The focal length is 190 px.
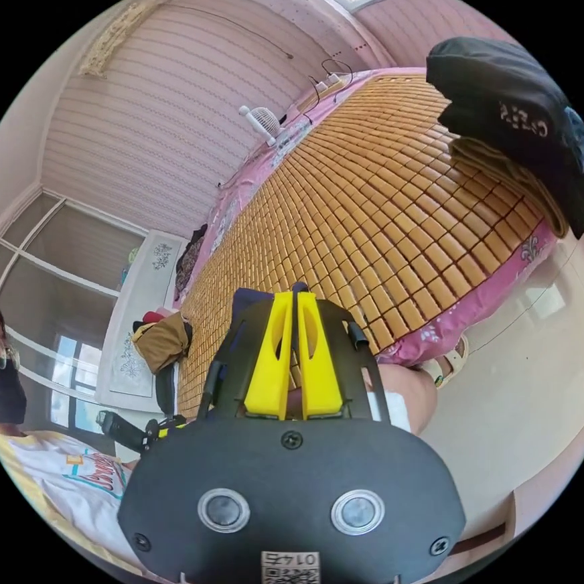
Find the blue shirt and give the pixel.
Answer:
[244, 297]

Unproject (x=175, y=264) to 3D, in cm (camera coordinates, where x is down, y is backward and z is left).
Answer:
(-31.3, -188.3, 131.3)

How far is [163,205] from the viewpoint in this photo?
1.777 meters

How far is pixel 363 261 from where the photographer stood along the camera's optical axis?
0.996 feet

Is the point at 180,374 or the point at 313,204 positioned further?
the point at 180,374

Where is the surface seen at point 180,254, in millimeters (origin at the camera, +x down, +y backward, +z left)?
(-438, -1979, 1319)

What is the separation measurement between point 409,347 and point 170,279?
2.118 meters

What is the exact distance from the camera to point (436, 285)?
202mm

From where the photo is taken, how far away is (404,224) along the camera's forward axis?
0.256m

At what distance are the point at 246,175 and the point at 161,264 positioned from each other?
137.0cm

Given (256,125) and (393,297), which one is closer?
(393,297)

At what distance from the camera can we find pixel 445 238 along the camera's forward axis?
20.0cm

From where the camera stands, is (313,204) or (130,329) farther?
(130,329)

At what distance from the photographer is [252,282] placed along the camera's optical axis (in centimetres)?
57.1

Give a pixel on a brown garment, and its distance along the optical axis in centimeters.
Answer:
(161, 339), 88.2 centimeters

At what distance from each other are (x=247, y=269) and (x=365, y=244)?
0.436 meters

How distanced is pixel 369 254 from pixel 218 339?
1.854ft

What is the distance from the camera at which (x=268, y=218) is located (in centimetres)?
63.1

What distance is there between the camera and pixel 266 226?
0.625 m
